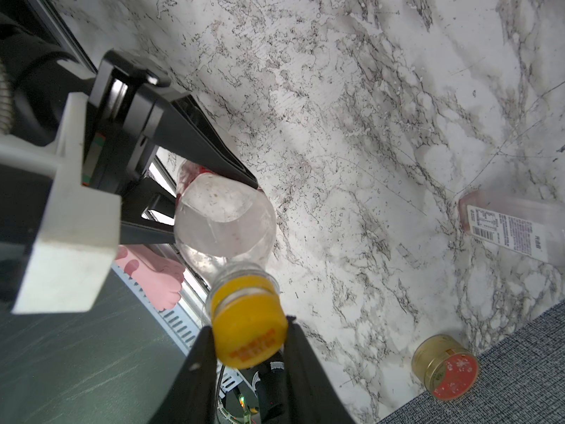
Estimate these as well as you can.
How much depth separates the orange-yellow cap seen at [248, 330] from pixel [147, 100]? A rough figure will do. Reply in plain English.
Behind the orange-yellow cap seen at [248, 330], at a greater camera distance, sits pixel [147, 100], by 27 millimeters.

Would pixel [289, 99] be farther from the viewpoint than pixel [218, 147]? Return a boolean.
True

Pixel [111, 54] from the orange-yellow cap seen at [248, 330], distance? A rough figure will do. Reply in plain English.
Pixel [111, 54] and the orange-yellow cap seen at [248, 330] are 126 millimeters apart.

